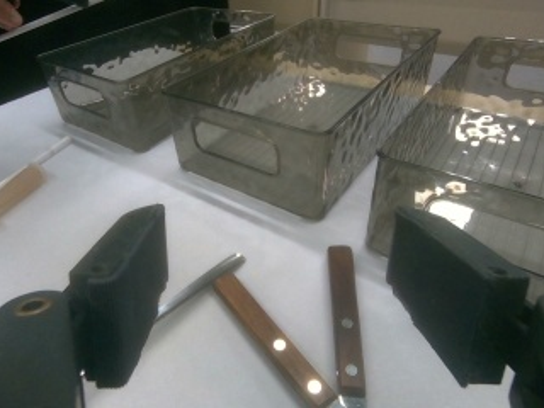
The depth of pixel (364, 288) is 238 millimeters.
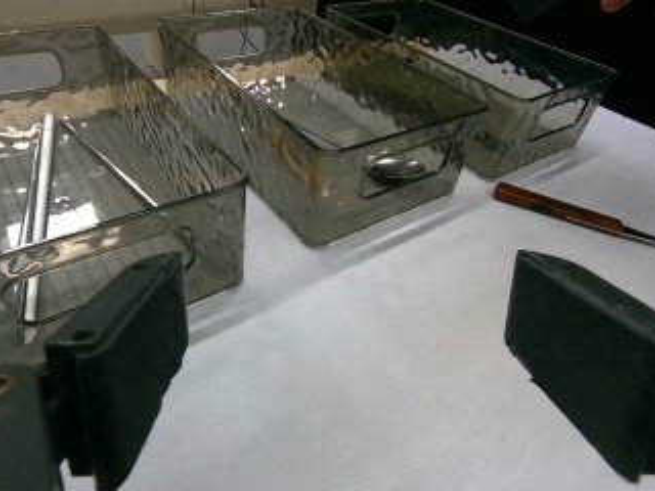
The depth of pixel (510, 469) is 209 millimeters.
